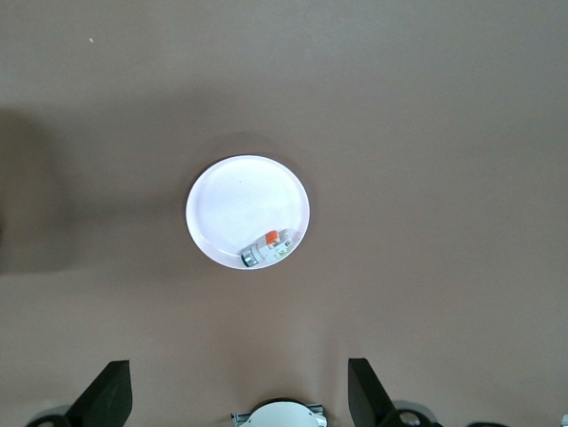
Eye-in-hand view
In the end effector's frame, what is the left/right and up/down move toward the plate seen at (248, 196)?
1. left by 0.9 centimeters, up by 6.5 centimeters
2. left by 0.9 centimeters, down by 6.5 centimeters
1
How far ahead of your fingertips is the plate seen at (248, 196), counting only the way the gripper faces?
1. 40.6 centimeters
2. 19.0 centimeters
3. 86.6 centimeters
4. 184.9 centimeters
1
